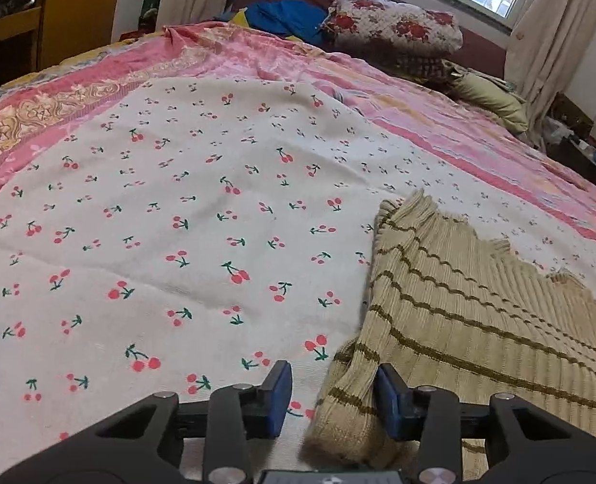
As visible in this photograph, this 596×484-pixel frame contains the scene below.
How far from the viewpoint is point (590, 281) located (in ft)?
1.217

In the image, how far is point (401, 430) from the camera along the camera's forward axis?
3.60 inches

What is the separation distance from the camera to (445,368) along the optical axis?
0.163 metres

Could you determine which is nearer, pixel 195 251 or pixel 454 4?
pixel 195 251

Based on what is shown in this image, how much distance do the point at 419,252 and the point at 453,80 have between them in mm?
1539

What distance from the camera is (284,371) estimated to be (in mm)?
127

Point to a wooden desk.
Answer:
(26, 16)

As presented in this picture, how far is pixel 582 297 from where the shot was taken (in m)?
0.285

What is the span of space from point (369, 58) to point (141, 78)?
1.181 m

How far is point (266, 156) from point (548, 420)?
283 millimetres

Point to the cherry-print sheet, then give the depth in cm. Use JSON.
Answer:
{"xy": [160, 223], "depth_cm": 22.5}

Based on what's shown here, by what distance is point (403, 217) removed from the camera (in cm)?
25.6

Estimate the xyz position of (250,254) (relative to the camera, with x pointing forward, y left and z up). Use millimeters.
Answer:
(223, 30, -8)

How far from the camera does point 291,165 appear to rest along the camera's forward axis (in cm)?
31.8

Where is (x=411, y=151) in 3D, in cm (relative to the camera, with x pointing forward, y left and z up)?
(45.6, -14.9, 12.5)

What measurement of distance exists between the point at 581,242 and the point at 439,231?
0.413 m

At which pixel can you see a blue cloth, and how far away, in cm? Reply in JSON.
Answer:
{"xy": [285, 14], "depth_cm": 147.4}

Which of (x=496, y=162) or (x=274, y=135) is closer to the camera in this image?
(x=274, y=135)

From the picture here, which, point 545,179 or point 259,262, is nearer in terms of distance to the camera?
point 259,262

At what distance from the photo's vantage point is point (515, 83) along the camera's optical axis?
158.0cm
